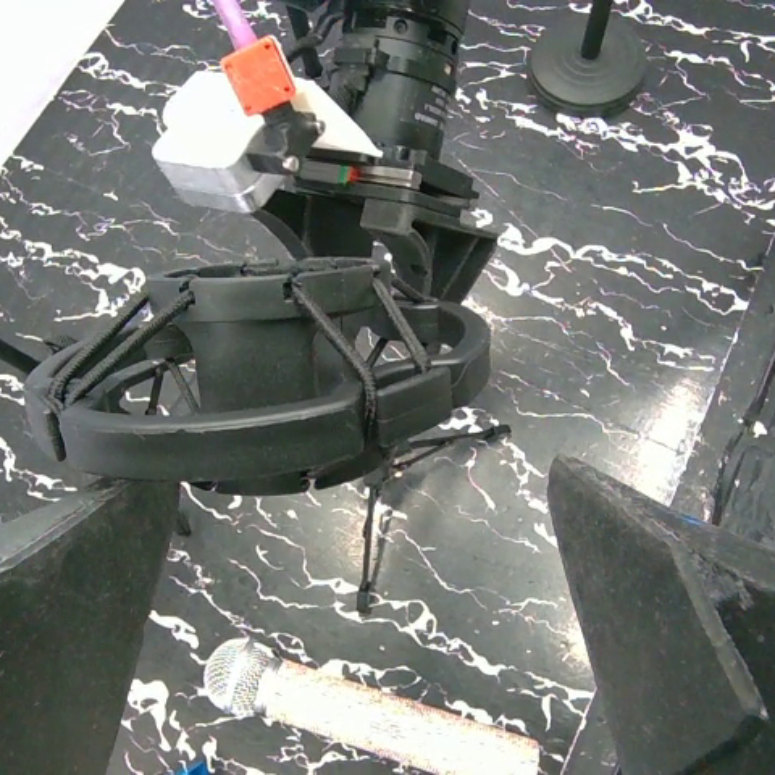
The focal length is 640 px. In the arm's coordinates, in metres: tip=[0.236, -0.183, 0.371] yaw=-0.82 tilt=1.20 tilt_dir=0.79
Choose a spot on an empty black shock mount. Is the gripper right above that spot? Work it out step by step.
Empty black shock mount: pixel (252, 380)
Where the gripper would land: (362, 469)
Gap right in the image ≈ -0.014 m
Gap up in the image ≈ 0.006 m
Image right, in the arm's axes = (cos(yaw), sin(yaw)) = (cos(-0.82), sin(-0.82)) = (0.682, -0.731)
Image up, in the arm's axes = (-sin(yaw), cos(yaw)) = (0.731, 0.682)
Move = gap right * image right + gap up * image up = -0.014 * (0.682, -0.731) + 0.006 * (0.731, 0.682) = (-0.005, 0.014) m
Goal = tip + move = (0.236, -0.183) + (-0.005, 0.014) = (0.231, -0.169) m
Distance to move = sqrt((-0.005)^2 + 0.014^2) = 0.015 m
Lined up (within 0.02 m)? 0.015 < 0.02, so yes
